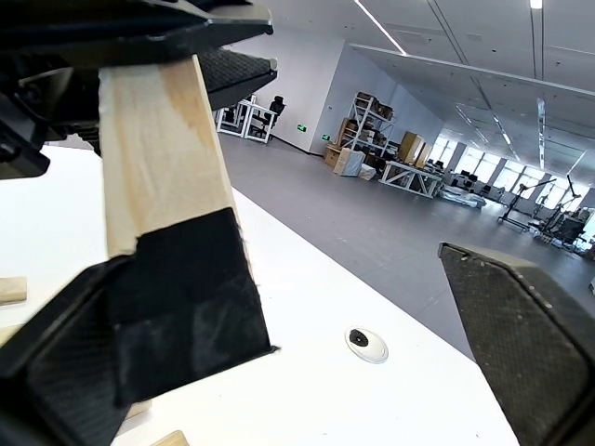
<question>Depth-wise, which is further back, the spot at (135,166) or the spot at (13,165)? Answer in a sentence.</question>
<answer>Depth comparison of the spot at (135,166) and the spot at (13,165): the farther is the spot at (13,165).</answer>
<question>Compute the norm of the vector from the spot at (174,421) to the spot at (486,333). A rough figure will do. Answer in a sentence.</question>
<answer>A string stretched from the spot at (174,421) to the spot at (486,333) would measure 23 cm.</answer>
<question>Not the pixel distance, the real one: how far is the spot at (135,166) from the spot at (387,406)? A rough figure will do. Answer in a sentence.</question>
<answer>The distance separating the spot at (135,166) and the spot at (387,406) is roughly 31 cm.</answer>
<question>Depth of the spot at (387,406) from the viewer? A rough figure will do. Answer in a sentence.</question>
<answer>From the look of it, the spot at (387,406) is 29 cm from the camera.</answer>
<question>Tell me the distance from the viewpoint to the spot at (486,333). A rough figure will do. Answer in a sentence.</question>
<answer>In camera coordinates, the spot at (486,333) has a depth of 7 cm.</answer>
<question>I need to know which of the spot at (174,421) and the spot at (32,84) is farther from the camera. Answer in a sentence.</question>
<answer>Between the spot at (174,421) and the spot at (32,84), the greater distance from the camera belongs to the spot at (174,421).</answer>
